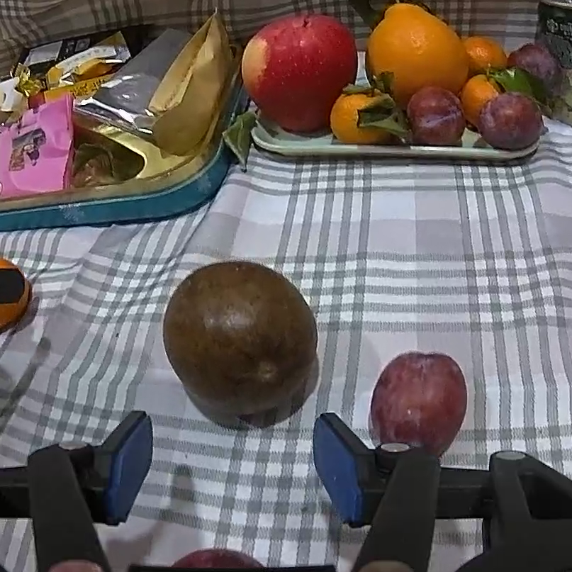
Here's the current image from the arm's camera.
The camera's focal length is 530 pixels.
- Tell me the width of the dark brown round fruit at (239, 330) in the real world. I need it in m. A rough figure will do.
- 0.06 metres.
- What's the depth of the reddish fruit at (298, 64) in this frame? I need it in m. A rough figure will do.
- 0.30 metres.
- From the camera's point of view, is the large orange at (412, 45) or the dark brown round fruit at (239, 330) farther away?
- The large orange.
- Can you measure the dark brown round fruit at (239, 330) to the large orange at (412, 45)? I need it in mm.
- 225 millimetres.
